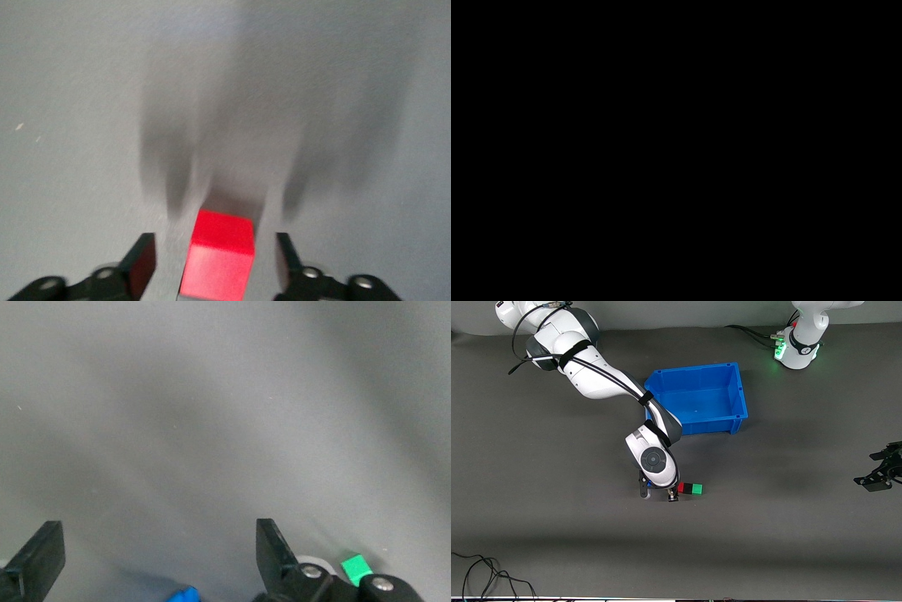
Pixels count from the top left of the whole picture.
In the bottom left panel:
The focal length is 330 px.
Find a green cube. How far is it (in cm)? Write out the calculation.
Pixel: (355, 567)
Edges: (347, 575), (366, 562)
Apparent span = sqrt((366 - 347)^2 + (575 - 562)^2) = 23 px
Actual span: about 3.8 cm
Depth = focal length * actual span / apparent span = 330 * 3.8 / 23 = 54.5 cm
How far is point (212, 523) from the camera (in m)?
0.52
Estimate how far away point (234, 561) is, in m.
0.55
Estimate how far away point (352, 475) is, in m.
0.49
